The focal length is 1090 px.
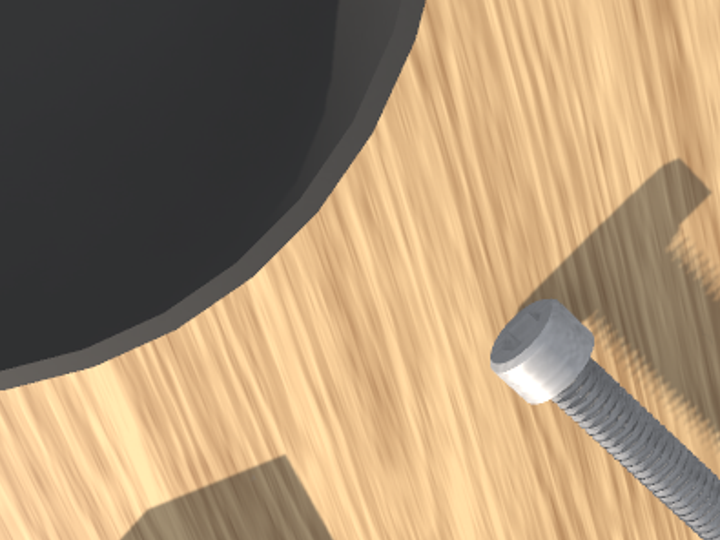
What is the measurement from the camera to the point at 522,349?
20.3 cm

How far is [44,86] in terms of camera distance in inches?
7.71

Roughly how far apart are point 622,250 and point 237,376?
0.08m

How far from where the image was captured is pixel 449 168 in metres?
0.21

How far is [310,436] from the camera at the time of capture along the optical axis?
0.23 metres

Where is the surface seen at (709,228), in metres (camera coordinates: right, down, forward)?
(0.069, -0.008, 0.211)

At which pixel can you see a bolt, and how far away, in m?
(626, 429), 0.212 m

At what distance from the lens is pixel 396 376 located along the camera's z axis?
0.22 metres

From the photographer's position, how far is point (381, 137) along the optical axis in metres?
0.21

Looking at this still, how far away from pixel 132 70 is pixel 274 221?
5.7 centimetres

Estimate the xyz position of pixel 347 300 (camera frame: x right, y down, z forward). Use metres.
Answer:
(-0.003, 0.006, 0.218)

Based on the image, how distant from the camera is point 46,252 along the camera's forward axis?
0.18 meters

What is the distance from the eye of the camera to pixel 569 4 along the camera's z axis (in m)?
0.20
